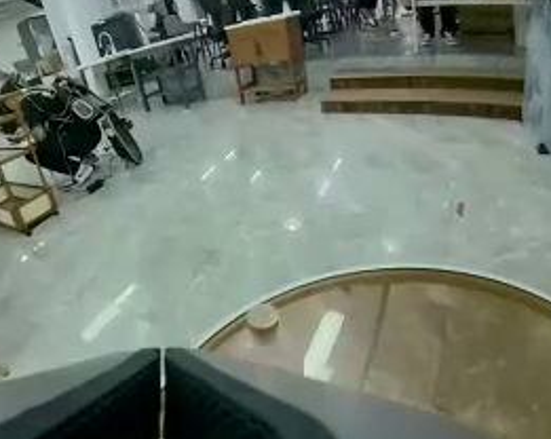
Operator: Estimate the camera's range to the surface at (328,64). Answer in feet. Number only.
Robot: 9.3
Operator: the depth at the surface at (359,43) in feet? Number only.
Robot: 11.3
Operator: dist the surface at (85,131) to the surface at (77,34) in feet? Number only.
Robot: 9.5
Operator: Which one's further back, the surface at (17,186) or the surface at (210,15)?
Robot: surface at (210,15)
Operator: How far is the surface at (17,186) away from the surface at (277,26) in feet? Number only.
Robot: 7.8
